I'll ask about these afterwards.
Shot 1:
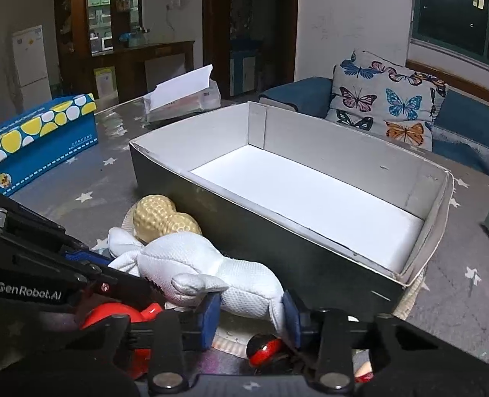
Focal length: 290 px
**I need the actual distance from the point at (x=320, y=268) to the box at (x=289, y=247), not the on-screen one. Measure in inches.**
0.9 inches

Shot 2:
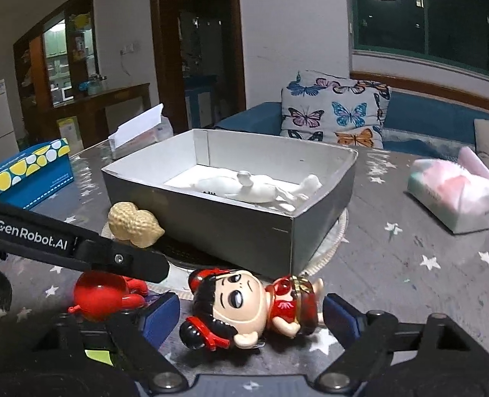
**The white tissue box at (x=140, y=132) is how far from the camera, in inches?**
22.0 inches

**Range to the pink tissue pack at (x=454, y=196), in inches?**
11.1 inches

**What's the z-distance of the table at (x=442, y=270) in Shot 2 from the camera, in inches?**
9.4 inches

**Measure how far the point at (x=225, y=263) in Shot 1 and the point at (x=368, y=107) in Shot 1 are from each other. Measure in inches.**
60.8 inches

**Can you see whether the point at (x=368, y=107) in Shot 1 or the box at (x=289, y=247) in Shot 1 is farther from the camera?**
the point at (x=368, y=107) in Shot 1

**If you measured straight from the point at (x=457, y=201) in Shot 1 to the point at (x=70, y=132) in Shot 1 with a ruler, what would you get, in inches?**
24.6 inches

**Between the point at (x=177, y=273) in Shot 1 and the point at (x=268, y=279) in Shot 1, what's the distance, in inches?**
1.9 inches

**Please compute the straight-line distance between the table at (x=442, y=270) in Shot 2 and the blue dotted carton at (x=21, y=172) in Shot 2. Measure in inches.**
25.7 inches

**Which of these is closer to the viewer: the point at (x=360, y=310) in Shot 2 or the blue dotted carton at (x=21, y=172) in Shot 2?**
the point at (x=360, y=310) in Shot 2

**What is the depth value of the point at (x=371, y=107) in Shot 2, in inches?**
59.8 inches

